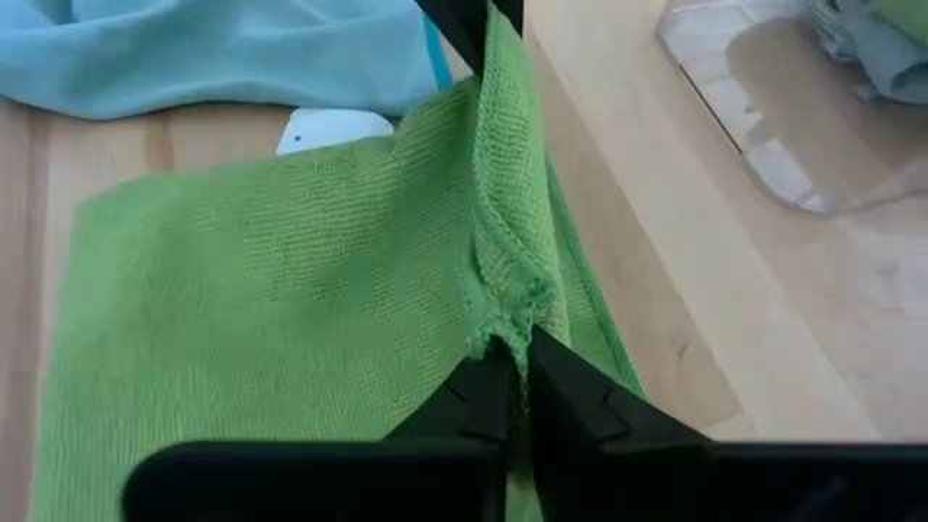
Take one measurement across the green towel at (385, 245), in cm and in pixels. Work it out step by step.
Physical span ~ 19.5 cm
Opposite edges: (58, 326), (563, 202)
Span in pixels = sqrt((563 - 58)**2 + (326 - 202)**2) = 520 px
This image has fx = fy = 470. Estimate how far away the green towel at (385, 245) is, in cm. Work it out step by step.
Distance from the camera = focal length * physical span / span in pixels = 470 * 19.5 / 520 = 17.6 cm
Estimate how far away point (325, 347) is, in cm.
16.5
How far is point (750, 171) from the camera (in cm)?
22.5
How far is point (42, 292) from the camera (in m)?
0.170
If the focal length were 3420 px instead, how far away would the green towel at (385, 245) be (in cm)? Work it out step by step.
Distance from the camera = focal length * physical span / span in pixels = 3420 * 19.5 / 520 = 128.2 cm
